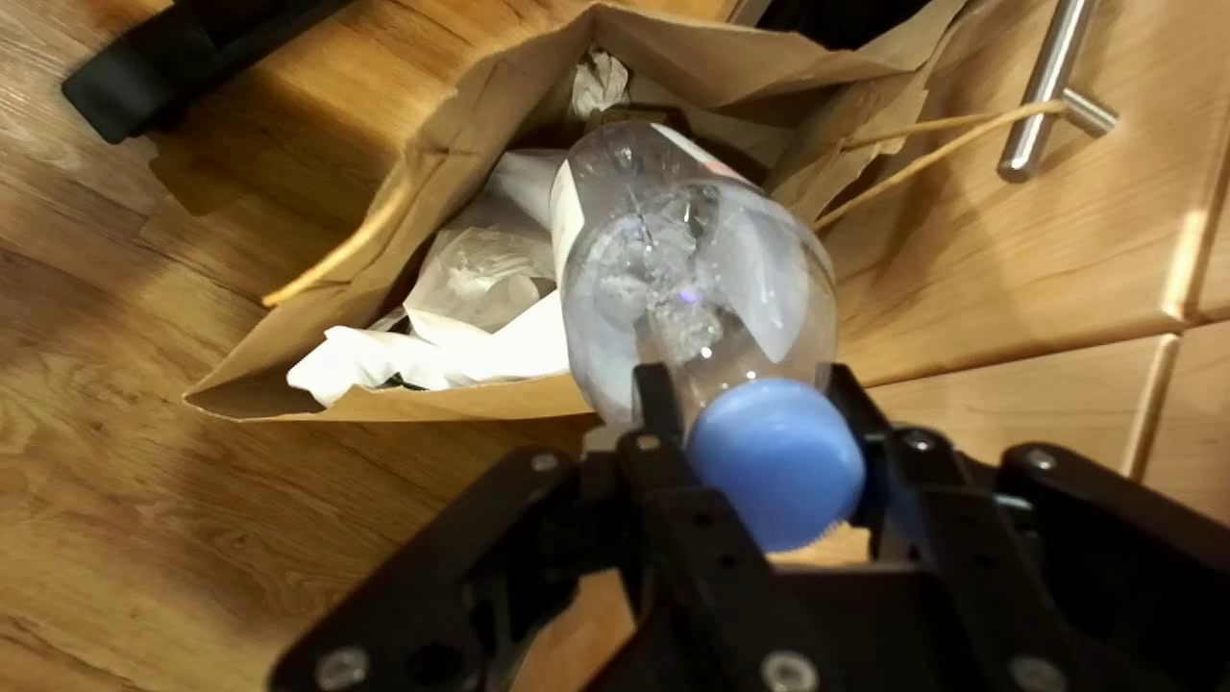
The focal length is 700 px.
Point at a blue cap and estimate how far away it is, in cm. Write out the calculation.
Pixel: (774, 453)
Edge pixels: (724, 393), (836, 523)
Size in the image = sqrt((836 - 724)^2 + (523 - 393)^2) = 172 px
Real size ≈ 3.4 cm
Depth = focal length * real size / size in the image = 700 * 3.4 / 172 = 13.8 cm
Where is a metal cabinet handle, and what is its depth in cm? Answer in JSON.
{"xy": [1091, 116], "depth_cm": 24.1}
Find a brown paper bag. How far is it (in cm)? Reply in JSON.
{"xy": [757, 75], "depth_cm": 33.2}
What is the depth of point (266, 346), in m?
0.353
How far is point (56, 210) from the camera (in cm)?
74.8
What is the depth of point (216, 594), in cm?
72.1
